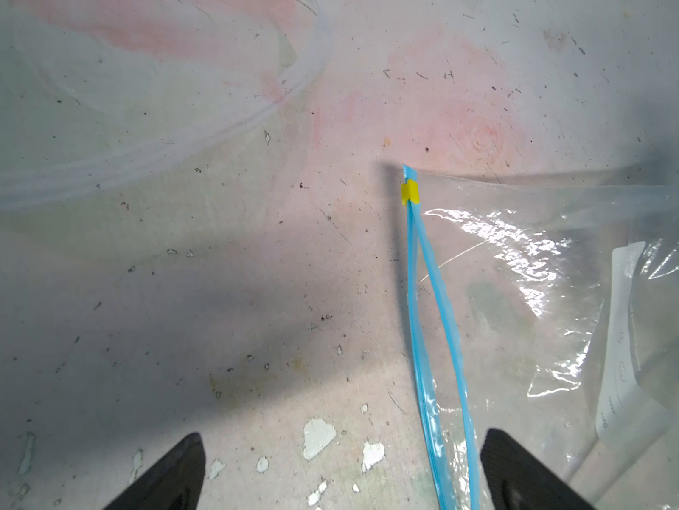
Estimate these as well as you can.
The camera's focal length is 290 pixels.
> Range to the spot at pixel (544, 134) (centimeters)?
Close to 26.0 centimeters.
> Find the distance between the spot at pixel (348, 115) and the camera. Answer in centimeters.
21.2 centimeters.
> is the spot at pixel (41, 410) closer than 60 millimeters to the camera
no
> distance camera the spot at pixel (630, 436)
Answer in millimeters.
211 millimeters, roughly.
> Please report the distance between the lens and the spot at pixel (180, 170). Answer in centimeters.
The spot at pixel (180, 170) sits about 17.3 centimeters away.
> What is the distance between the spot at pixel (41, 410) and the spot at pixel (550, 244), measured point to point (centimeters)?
33.9 centimeters
